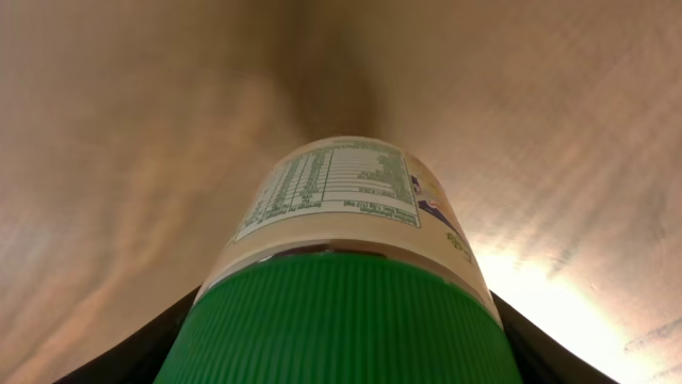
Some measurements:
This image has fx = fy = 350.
* **the spot at (52,357) depth estimate:** 0.252 m.
* **depth to the spot at (500,159):** 0.166 m.
* **lens-to-spot at (125,109) distance:** 0.191 m.
* **lens-to-spot at (22,26) distance:** 0.188 m.
* **depth at the spot at (153,196):** 0.203 m.
* **the spot at (50,59) depth estimate:** 0.190 m.
* **depth of the spot at (146,281):** 0.219 m.
